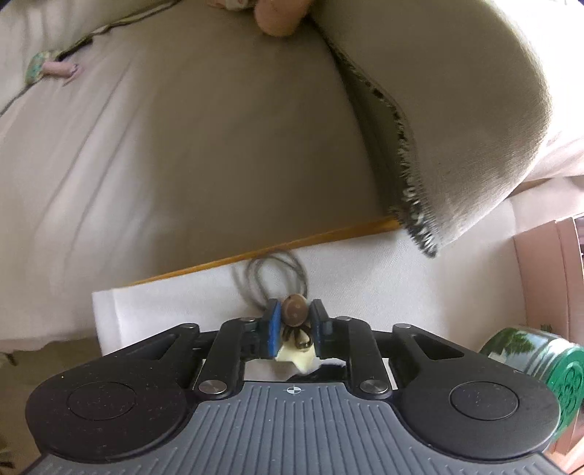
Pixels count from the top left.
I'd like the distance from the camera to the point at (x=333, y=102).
27.5 centimeters

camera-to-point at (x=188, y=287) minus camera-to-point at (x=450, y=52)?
6.5 centimeters

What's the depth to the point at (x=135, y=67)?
29.6 centimeters

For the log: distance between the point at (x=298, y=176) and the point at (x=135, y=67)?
31.2 centimeters

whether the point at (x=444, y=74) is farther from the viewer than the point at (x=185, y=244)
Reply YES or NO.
NO

